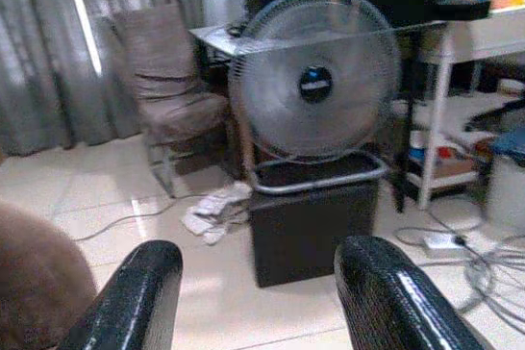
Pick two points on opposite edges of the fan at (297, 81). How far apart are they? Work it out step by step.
Physical size ≈ 44.4 cm
Endpoints: (232, 101), (398, 51)
Size in pixels = √((398 − 232)² + (101 − 51)²) = 173 px
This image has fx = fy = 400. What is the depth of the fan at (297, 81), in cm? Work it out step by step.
Distance from the camera = focal length × physical size / size in pixels = 400 × 44.4 / 173 = 102.7 cm
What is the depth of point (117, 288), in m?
0.074
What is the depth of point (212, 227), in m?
1.564
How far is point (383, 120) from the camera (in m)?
1.069
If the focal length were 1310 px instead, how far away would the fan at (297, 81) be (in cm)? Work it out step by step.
Distance from the camera = focal length × physical size / size in pixels = 1310 × 44.4 / 173 = 336.2 cm
